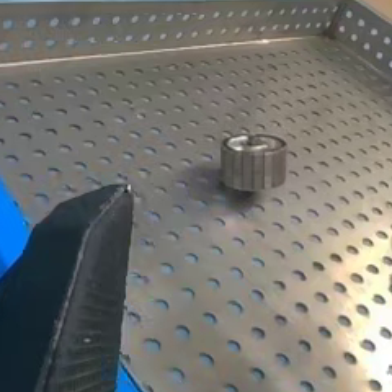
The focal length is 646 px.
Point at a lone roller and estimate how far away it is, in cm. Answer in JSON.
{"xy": [252, 162], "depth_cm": 32.4}
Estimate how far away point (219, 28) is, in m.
0.473
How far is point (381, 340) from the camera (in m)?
0.286
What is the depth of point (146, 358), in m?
0.236
